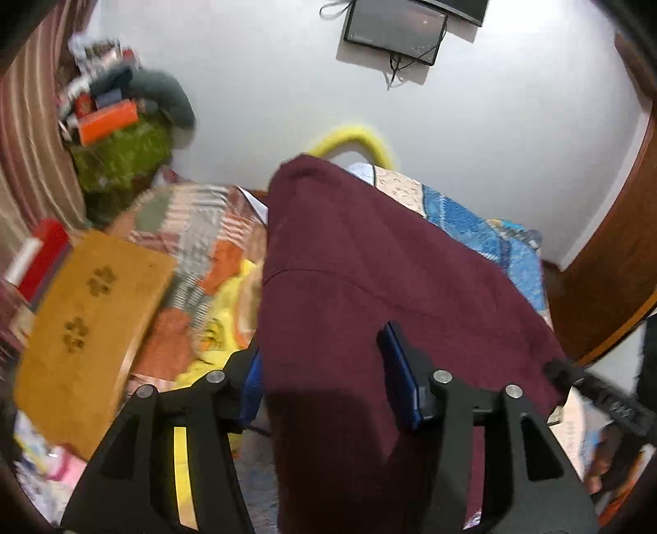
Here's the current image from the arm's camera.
From this vantage point, how far off is pixel (403,173)?
(A) 118.1 centimetres
(B) 79.2 centimetres
(A) 118.1 centimetres

How far does pixel (158,323) lie from the point of view of this shot?
(A) 41.7 centimetres
(B) 228.4 centimetres
(C) 129.5 centimetres
(D) 73.4 centimetres
(A) 41.7 centimetres

Identify the one closer to the camera: pixel (132,302) or pixel (288,131).
(A) pixel (132,302)
(B) pixel (288,131)
(A) pixel (132,302)

If you measured from the camera, how much farther would pixel (271,118) be than pixel (210,336)?
(A) 602.1 centimetres
(B) 278.7 centimetres
(C) 59.7 centimetres
(D) 129.0 centimetres
(C) 59.7 centimetres

how far is pixel (288,131) from pixel (210,336) in real life
(A) 200.2 centimetres
(B) 99.0 centimetres
(C) 49.0 centimetres
(B) 99.0 centimetres

